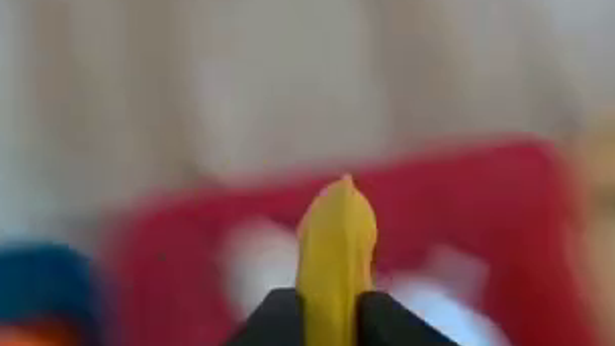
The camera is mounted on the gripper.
Input: How distant is the spot at (x=603, y=17) from the spot at (x=53, y=344)? Use cm. A rough figure will do. Answer in JSON.
Output: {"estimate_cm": 33}
Input: What's the 3D distance the spot at (x=472, y=152) to the spot at (x=573, y=9)? Use cm. A rough figure will do. Answer in JSON.
Output: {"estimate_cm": 15}
Input: Estimate how far from the lens the spot at (x=472, y=152) is. Use cm. A rough figure will do. Answer in JSON.
Output: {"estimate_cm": 28}
Input: Answer this for the image: the spot at (x=312, y=247) closer to the camera than the spot at (x=603, y=17)? Answer in JSON.
Output: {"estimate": true}
Input: Check which of the spot at (x=98, y=21) and the spot at (x=581, y=124) is farther from the camera. Answer in JSON.
Output: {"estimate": "spot at (x=581, y=124)"}
Input: Quick one: depth of the spot at (x=53, y=344)? Use cm. A rough figure will do. Answer in JSON.
Output: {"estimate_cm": 25}
Input: what depth is the spot at (x=573, y=9) at
Use cm. A rough figure will do. Answer in JSON.
Output: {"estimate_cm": 37}
